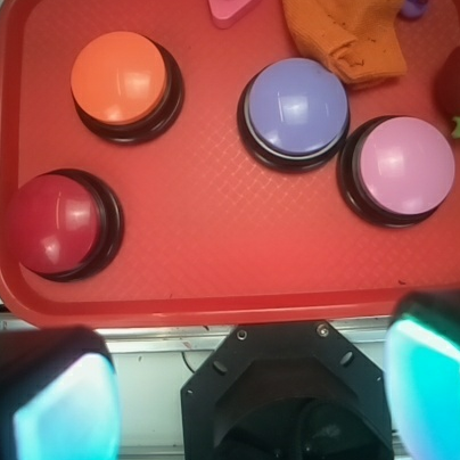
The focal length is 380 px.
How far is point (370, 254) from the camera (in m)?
0.295
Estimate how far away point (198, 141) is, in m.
0.301
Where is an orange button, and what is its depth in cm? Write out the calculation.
Position in the image: (117, 74)
Endpoints: (71, 78), (166, 78)
Size in pixels = 166 − 71 = 95 px
Physical size ≈ 7.3 cm
Distance from the camera = focal length × physical size ÷ size in pixels = 380 × 7.3 ÷ 95 = 29.2 cm
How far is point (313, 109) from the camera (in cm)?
26.9
